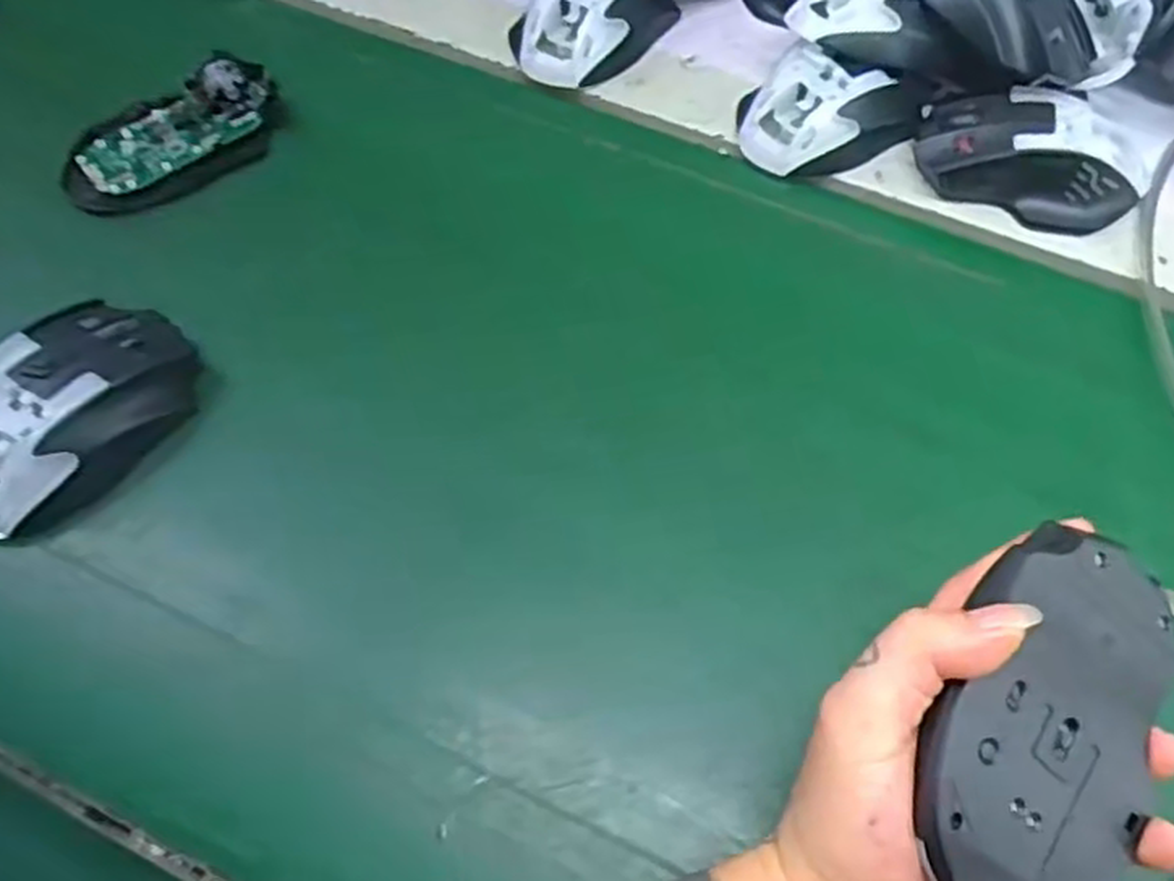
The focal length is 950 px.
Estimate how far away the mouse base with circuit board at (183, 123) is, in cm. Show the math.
Opposite edges: (72, 203), (274, 81)
Real size: about 12.5 cm
Size in pixels = sqrt((274 - 72)^2 + (203 - 81)^2) = 236 px
Depth = focal length * real size / size in pixels = 950 * 12.5 / 236 = 50.3 cm
